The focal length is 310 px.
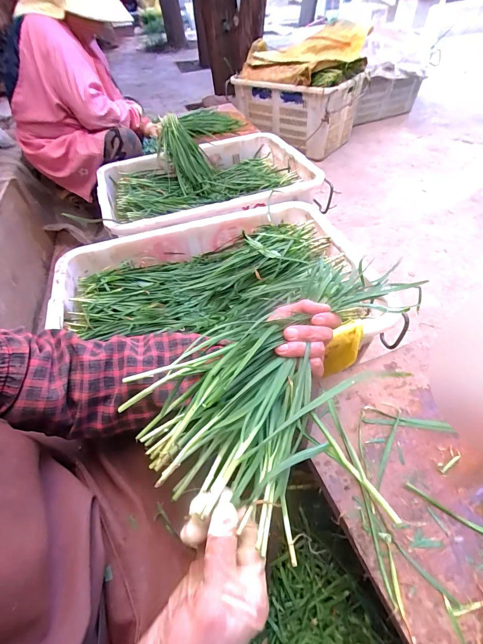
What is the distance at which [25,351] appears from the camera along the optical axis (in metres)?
0.308

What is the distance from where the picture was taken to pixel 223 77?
210.7 centimetres

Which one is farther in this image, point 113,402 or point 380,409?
point 380,409

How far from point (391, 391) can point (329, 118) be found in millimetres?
1617

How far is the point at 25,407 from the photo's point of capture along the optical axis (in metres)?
0.307

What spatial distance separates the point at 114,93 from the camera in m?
1.148

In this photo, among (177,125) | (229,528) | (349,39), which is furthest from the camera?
(349,39)

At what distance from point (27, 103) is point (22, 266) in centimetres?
54.4

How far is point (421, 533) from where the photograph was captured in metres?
0.435

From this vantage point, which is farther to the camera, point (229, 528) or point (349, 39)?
point (349, 39)

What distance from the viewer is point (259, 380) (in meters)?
0.326

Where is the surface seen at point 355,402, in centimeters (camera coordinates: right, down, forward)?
(20.8, 14.7, 57.0)

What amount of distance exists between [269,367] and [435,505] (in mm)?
354

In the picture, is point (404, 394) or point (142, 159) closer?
point (404, 394)

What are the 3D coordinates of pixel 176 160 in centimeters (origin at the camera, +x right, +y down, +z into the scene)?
(-24.6, -61.0, 117.9)

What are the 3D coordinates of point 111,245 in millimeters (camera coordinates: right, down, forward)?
(-329, -194, 791)

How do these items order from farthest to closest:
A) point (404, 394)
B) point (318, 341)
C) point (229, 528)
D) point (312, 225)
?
1. point (312, 225)
2. point (404, 394)
3. point (318, 341)
4. point (229, 528)

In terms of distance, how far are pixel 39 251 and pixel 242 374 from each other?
1.265 metres

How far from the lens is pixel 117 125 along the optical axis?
108.9 cm

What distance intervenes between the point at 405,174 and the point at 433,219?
314 mm

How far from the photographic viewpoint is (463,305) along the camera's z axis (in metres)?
1.063

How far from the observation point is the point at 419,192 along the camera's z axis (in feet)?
4.791

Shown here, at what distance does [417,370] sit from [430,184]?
1317mm
